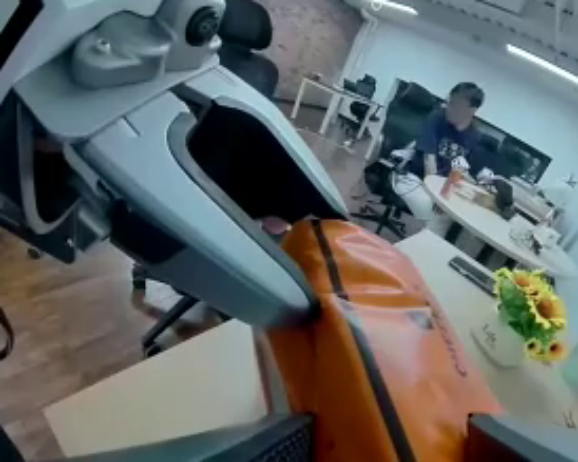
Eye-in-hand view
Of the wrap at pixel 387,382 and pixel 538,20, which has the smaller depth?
The wrap at pixel 387,382.
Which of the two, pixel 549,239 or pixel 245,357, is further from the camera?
Pixel 549,239.
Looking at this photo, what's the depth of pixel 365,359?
92 mm.
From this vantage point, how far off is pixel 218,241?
105 mm.
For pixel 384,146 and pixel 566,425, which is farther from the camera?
Pixel 384,146.
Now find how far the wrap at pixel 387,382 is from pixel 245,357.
359 mm.
